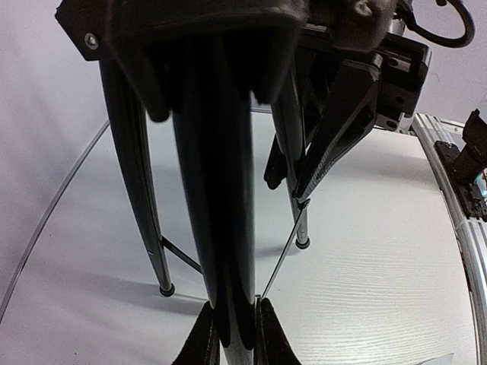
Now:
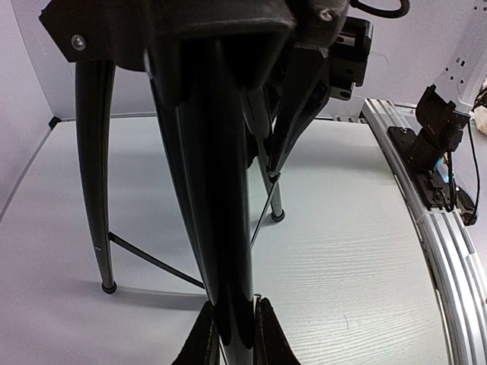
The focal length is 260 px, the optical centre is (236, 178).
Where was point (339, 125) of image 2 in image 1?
[389, 135]
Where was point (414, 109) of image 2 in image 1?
[459, 127]
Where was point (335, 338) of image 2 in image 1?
[384, 322]
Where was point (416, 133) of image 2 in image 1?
[460, 149]
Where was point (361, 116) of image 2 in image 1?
[410, 129]
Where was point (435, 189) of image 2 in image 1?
[474, 200]
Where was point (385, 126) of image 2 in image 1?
[432, 140]
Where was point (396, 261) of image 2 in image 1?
[437, 260]
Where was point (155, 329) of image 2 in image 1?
hidden
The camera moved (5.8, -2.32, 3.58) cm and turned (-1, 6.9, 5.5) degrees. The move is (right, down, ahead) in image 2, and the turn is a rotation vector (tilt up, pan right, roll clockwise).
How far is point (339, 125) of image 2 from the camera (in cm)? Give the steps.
Match in image 1: (389, 135)
Lens distortion: too large to triangulate
Depth by eye ≈ 49.1 cm
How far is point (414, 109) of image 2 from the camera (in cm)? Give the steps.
Match in image 1: (459, 127)
Lens distortion: too large to triangulate
Depth by eye ≈ 52.2 cm
